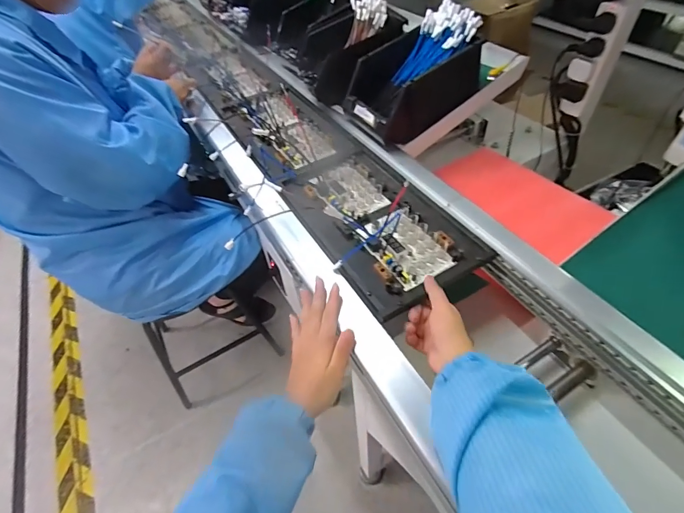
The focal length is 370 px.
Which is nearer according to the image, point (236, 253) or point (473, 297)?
point (473, 297)

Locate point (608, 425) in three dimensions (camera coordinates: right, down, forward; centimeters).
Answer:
(33.9, 21.6, 47.1)

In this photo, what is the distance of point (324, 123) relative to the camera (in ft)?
2.57

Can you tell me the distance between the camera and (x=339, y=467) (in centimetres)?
102.7

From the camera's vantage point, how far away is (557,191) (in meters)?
0.64

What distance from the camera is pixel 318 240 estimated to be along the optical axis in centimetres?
56.2

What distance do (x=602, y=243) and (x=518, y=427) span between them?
50.6cm

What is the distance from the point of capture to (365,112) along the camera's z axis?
28.11 inches

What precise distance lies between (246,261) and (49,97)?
44.5 cm

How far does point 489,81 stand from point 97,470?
1429 millimetres

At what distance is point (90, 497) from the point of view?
101.8 centimetres

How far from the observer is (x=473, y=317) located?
62.7cm

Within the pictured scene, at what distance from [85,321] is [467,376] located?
1534mm

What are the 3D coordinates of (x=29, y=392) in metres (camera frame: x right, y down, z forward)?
(-1.036, 0.449, 1.224)

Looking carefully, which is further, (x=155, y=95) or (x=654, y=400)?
(x=155, y=95)

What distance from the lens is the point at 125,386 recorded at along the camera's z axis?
121.8cm

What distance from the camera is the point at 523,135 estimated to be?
0.90 meters

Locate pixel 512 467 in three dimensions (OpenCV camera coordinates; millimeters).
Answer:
(132, 163, 285)

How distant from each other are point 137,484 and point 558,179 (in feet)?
4.66

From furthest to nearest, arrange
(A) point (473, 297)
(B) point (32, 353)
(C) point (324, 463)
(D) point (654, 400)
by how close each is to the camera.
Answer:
(B) point (32, 353) → (C) point (324, 463) → (A) point (473, 297) → (D) point (654, 400)

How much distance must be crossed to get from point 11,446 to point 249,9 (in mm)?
1511

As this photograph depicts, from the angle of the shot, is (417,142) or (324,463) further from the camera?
(324,463)

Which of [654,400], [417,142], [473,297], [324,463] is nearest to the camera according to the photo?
[654,400]
